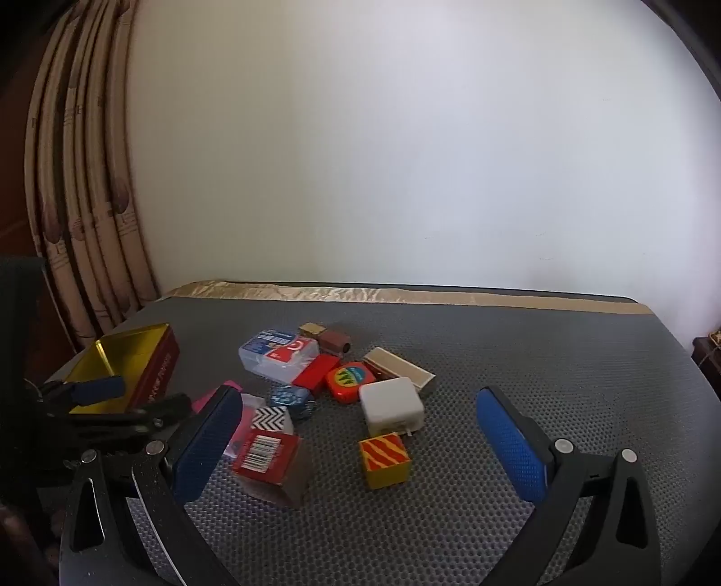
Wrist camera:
What's the distance from my viewpoint to pixel <266, 275>?
1: 383 mm
2: 644 mm
=> 2
I want to know how far pixel <380, 282> is from the camera.
1: 1675 mm
2: 2849 mm
3: 985 mm
4: 579 mm
=> 4
depth from camera for pixel <242, 231>
1: 610 mm
2: 2424 mm
3: 1215 mm
=> 1
How far into the scene is pixel <405, 511>, counting from the camera?
1: 116 mm
2: 249 mm
3: 170 mm
4: 364 mm
=> 3
is the camera less than 400 mm away from pixel <414, 517>
1: No
2: Yes
=> 2
